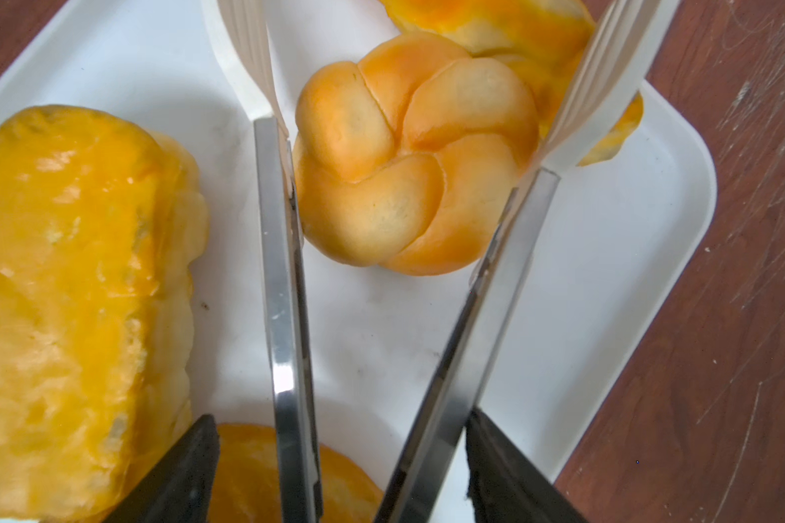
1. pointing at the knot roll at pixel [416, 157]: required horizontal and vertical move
The lateral and vertical move bringing the gripper in line with the knot roll at pixel [416, 157] is 0.024 m right and 0.060 m up.
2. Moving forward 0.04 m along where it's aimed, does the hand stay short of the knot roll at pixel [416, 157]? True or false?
true
